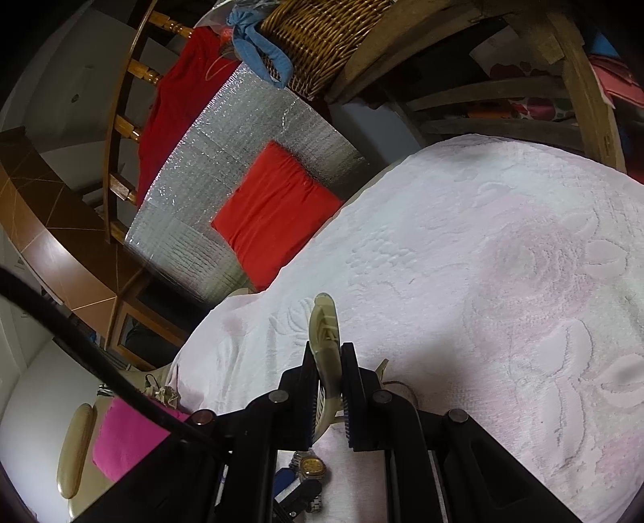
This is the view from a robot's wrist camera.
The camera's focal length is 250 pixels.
How far from the camera would you say point (337,153) is, in inches? -> 32.9
Looking at this photo, is point (231,190) or point (177,443) farther from where the picture was taken? -> point (231,190)
how far point (337,153) from point (347,148)
(Unit: inches) -> 1.6
